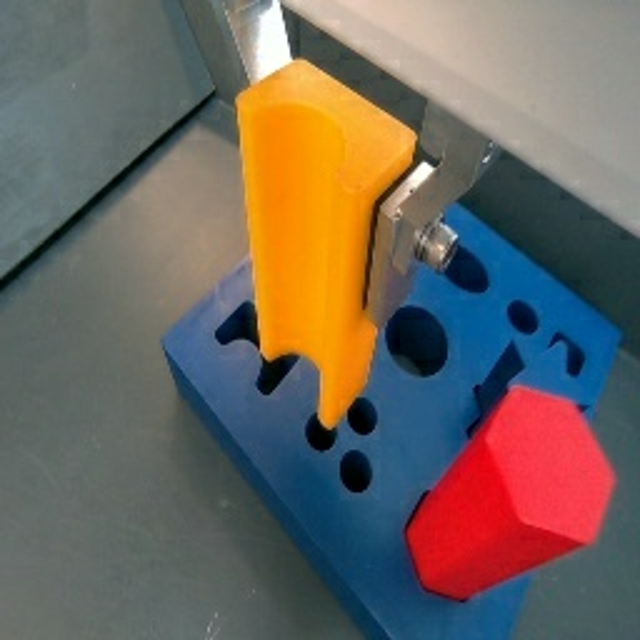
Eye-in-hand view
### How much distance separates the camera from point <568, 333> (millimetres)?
275 mm

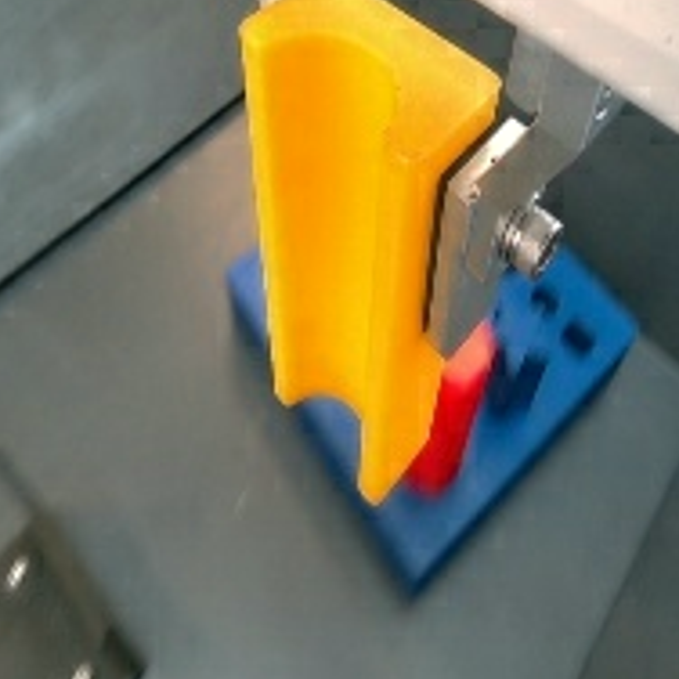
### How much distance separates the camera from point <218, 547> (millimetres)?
400 mm

